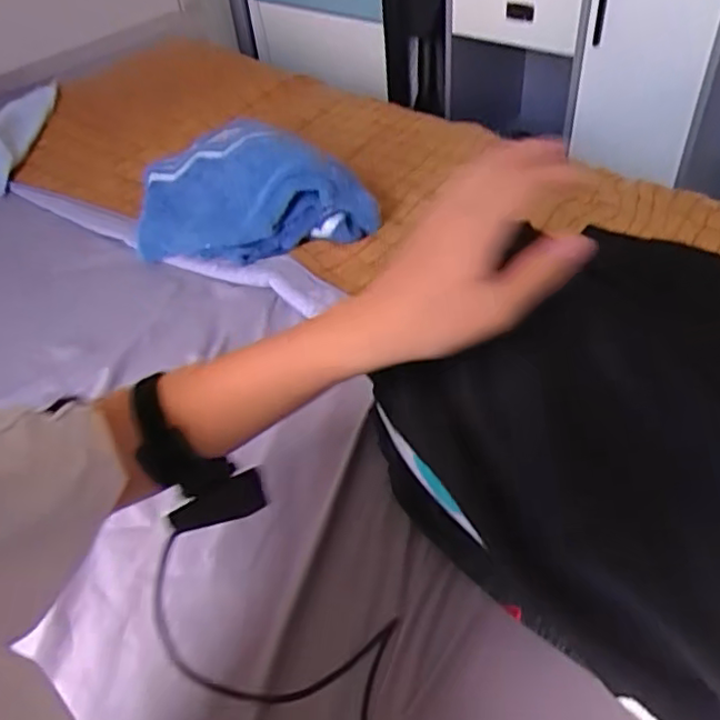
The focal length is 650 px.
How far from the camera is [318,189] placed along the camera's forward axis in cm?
91.9

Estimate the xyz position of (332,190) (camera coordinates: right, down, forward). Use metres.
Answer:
(-0.039, -0.240, 0.925)

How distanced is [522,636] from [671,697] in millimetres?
172

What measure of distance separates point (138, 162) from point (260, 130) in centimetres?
27.3

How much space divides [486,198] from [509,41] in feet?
5.00

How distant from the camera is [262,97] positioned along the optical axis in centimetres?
143.3

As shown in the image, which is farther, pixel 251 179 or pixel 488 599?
pixel 251 179

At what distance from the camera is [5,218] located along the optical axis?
3.775 feet

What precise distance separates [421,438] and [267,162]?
0.61 m

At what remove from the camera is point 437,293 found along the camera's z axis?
1.251ft

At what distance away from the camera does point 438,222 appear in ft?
1.24

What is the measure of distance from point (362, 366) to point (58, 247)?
0.86 metres

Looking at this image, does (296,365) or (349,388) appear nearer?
(296,365)

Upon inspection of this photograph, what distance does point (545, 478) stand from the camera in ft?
1.62

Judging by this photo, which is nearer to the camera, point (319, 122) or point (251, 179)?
point (251, 179)

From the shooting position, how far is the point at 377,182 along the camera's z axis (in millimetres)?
1095

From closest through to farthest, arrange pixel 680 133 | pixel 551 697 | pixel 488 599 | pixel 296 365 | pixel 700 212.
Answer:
pixel 296 365
pixel 551 697
pixel 488 599
pixel 700 212
pixel 680 133

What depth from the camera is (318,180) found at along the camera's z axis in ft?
2.98

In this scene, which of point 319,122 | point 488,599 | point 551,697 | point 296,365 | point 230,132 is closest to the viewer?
point 296,365

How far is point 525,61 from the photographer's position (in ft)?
5.69

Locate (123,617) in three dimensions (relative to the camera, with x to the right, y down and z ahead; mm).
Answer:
(-219, 238, 605)

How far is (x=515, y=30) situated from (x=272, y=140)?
3.078 feet

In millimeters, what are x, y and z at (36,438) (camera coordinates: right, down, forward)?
(-184, 45, 372)
